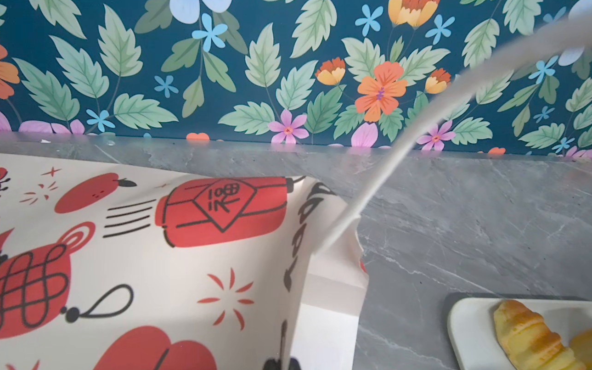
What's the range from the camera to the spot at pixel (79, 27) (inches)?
13.1
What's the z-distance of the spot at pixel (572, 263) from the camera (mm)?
386
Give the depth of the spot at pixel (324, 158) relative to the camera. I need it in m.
0.439
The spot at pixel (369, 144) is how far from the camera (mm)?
502
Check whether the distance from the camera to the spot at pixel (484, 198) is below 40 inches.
Yep.
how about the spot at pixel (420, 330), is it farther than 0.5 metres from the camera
Nope.
